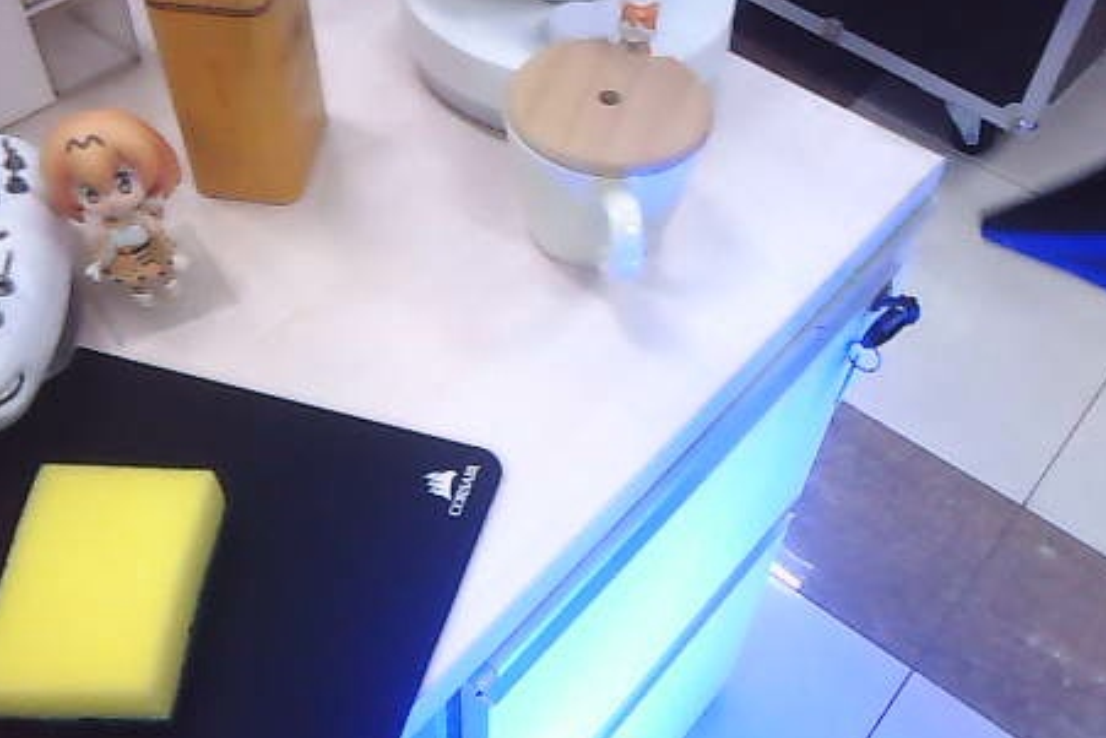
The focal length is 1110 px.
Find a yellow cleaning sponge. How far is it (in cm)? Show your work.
Location: (82, 638)
Edge pixels: (61, 718), (123, 468)
Apparent size = sqrt((123 - 61)^2 + (718 - 468)^2) = 258 px
Real size ≈ 10.2 cm
Distance = focal length * real size / apparent size = 1110 * 10.2 / 258 = 43.9 cm
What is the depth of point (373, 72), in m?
0.69
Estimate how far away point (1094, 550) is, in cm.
141.6
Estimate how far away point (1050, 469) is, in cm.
149.4
